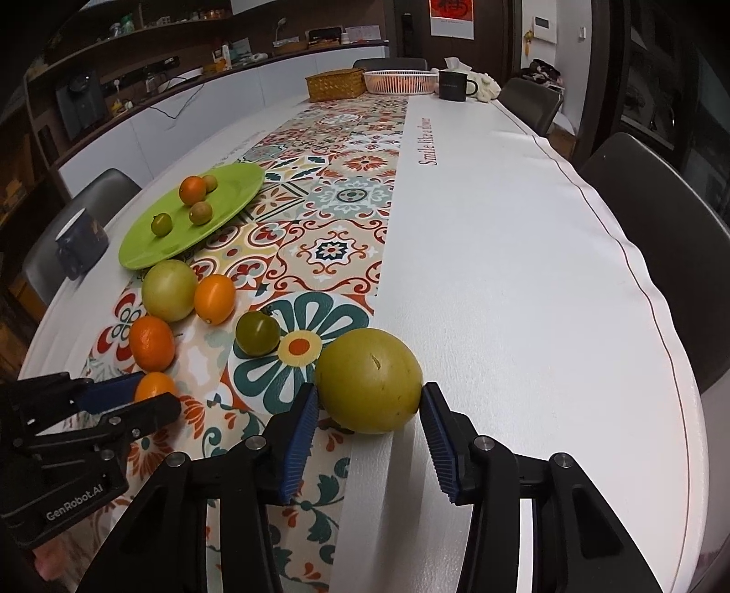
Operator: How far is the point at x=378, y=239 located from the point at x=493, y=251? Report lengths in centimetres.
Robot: 9.6 cm or so.
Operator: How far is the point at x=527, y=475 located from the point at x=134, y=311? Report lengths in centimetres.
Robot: 31.8 cm or so.
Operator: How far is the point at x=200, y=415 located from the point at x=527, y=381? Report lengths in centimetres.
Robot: 20.0 cm or so.
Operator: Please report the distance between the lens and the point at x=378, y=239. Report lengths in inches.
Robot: I'd estimate 8.9 in.
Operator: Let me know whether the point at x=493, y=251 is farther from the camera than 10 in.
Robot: No
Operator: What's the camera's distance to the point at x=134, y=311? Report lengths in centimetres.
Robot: The depth is 20.7 cm.
